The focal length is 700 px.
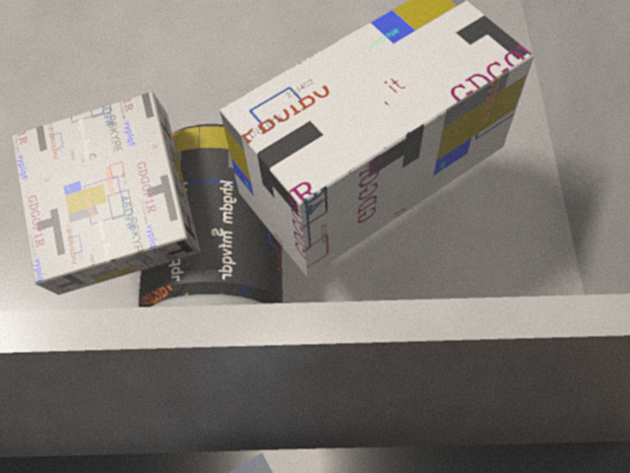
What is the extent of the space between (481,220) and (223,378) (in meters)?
0.273

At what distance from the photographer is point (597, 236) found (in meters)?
0.426

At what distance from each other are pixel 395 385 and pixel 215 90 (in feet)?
1.027

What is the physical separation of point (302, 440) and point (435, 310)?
19.2cm

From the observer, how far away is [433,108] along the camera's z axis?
1.039ft

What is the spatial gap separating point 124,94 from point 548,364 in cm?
37.5

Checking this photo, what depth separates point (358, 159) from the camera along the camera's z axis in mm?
305

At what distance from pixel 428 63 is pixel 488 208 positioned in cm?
16.6

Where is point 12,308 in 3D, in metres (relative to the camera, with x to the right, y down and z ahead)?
(-0.192, 0.046, 0.435)

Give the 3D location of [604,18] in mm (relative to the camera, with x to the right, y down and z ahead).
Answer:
(166, -125, 407)

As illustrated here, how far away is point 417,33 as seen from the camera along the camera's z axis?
1.112 ft

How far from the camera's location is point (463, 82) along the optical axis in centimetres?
32.3

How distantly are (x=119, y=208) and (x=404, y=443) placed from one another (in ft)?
0.672

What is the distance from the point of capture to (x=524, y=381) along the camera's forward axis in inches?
10.30

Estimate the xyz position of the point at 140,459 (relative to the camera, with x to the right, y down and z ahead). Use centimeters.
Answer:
(-10.2, 13.0, 40.1)

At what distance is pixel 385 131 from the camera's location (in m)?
0.312

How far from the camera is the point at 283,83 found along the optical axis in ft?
1.074

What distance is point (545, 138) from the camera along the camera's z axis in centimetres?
49.5
